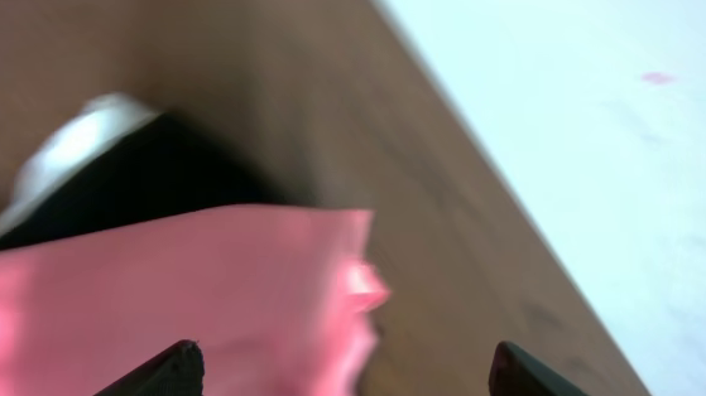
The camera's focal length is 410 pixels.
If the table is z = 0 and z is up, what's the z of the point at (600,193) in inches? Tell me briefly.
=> It's 3.4 inches up.
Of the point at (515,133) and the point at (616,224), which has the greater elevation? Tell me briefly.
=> It's the point at (616,224).
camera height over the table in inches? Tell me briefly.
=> It's 10.2 inches up.
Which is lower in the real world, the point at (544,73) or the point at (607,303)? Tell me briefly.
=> It's the point at (607,303).
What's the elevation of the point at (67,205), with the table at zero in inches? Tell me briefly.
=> It's 1.1 inches up.
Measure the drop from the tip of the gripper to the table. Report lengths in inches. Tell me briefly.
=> The tips are 6.9 inches up.
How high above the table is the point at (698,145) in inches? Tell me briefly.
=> It's 6.8 inches up.
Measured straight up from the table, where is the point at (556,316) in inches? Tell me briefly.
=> Its height is 0.0 inches.
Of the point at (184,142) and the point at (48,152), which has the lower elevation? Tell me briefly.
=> It's the point at (48,152).
